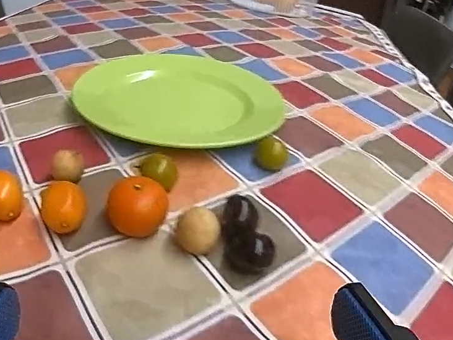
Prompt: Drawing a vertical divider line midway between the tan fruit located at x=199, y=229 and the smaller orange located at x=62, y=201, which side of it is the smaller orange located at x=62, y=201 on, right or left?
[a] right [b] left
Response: [b]

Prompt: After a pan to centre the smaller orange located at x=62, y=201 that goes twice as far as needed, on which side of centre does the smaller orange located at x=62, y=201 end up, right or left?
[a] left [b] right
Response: [b]

